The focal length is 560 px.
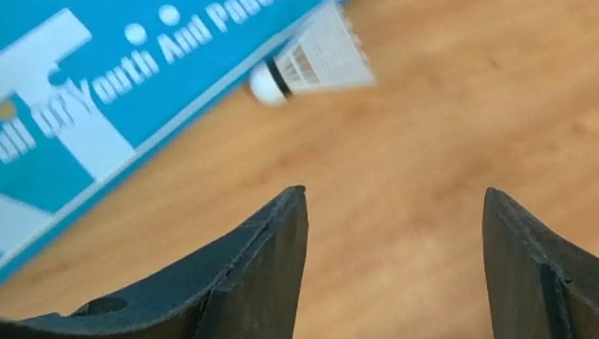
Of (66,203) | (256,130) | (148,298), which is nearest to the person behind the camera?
(148,298)

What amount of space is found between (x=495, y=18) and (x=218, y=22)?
0.208 meters

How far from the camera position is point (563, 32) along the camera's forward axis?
41.3 centimetres

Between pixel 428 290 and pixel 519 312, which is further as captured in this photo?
pixel 428 290

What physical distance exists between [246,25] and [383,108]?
110mm

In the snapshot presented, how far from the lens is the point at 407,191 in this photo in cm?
38.8

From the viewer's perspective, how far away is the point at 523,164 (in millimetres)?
396

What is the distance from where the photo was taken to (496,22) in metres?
0.410

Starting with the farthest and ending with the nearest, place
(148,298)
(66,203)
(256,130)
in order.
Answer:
(256,130) → (66,203) → (148,298)

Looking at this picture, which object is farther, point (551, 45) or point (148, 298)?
point (551, 45)

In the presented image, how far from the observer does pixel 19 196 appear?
0.357m

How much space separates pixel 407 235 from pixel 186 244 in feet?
0.477

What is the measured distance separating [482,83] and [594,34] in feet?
0.367

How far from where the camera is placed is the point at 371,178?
1.272ft

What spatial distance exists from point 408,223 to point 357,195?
0.041 metres

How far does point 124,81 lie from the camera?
37.0 centimetres

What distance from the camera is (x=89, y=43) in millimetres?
372

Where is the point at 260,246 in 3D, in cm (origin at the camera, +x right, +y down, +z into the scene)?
(-0.6, 1.4, 10.3)

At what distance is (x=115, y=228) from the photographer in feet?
1.224

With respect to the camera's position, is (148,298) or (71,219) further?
(71,219)

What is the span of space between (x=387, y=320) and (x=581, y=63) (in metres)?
0.250

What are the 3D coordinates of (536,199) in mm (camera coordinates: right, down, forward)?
(176, 23, 393)

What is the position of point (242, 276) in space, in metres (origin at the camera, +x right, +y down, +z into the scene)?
(-0.008, 0.016, 0.091)
